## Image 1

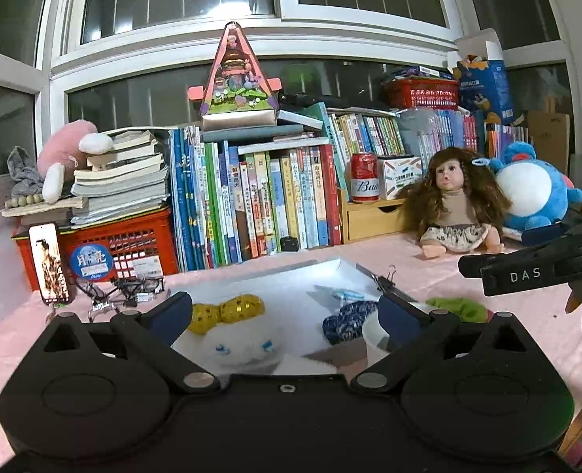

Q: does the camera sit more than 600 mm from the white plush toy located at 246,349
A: no
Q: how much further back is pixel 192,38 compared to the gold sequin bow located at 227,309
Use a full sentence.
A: How much farther pixel 192,38 is than the gold sequin bow located at 227,309 from the camera: 295 mm.
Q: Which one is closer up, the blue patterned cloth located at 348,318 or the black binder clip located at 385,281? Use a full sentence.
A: In this photo, of the blue patterned cloth located at 348,318 and the black binder clip located at 385,281, the one closer to the camera is the blue patterned cloth.
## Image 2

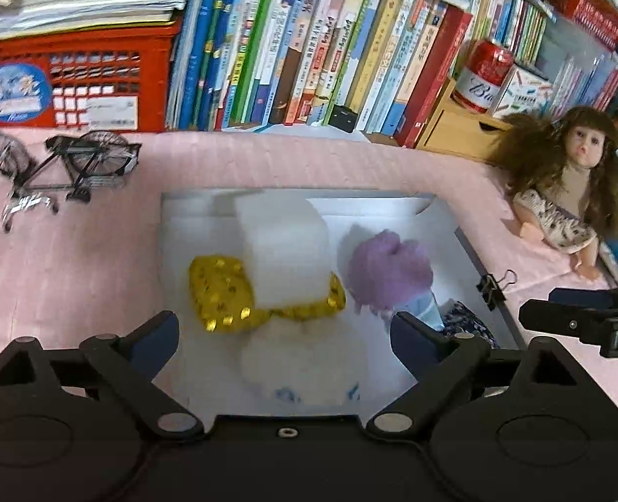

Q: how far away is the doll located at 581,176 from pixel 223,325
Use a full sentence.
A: The distance from pixel 223,325 to the doll located at 581,176 is 555 mm.
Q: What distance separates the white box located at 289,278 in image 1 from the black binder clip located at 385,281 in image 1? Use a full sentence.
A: Going straight from the white box located at 289,278 in image 1 to the black binder clip located at 385,281 in image 1 covers 163 mm.
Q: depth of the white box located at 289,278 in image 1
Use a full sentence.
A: The camera's distance to the white box located at 289,278 in image 1 comes out to 486 mm.
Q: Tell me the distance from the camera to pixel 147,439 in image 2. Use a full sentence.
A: Relative to the camera, pixel 147,439 in image 2 sits at a depth of 56 mm.
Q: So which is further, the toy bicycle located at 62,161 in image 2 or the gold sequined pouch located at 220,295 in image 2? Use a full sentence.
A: Checking the toy bicycle located at 62,161 in image 2 against the gold sequined pouch located at 220,295 in image 2, the farther from the camera turns out to be the toy bicycle.
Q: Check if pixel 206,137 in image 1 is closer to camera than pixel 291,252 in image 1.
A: yes
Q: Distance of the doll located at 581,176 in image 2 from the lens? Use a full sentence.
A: Seen from the camera, the doll located at 581,176 in image 2 lies at a depth of 453 mm.
